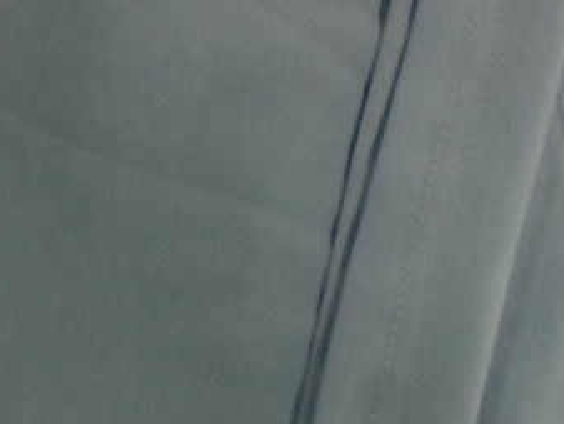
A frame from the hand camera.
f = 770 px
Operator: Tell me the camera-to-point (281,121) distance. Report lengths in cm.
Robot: 16.7
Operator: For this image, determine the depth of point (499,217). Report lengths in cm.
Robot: 17.5
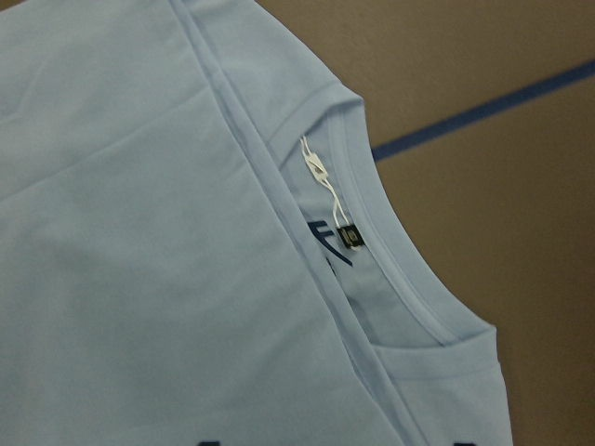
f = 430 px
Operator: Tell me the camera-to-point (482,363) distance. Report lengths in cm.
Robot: 23.2
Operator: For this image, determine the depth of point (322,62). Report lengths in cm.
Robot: 28.4
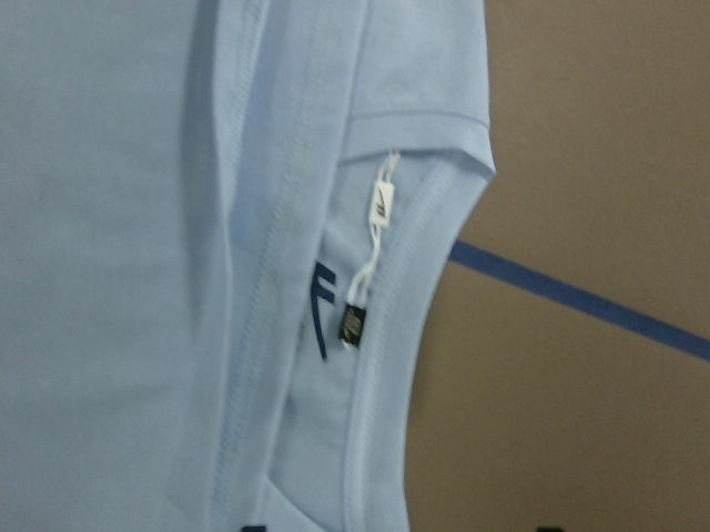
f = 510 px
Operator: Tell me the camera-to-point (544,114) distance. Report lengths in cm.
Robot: 23.9
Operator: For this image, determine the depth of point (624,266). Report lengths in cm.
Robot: 24.2
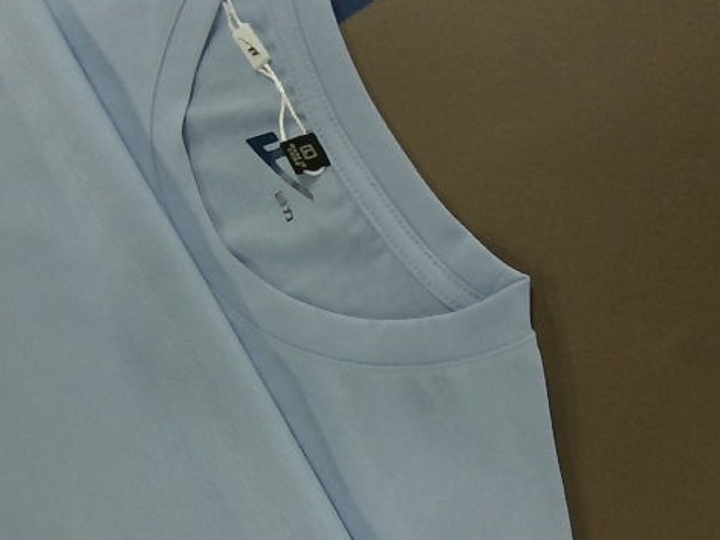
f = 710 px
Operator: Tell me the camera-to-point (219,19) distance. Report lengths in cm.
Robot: 28.2
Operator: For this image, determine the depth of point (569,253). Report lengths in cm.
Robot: 24.0
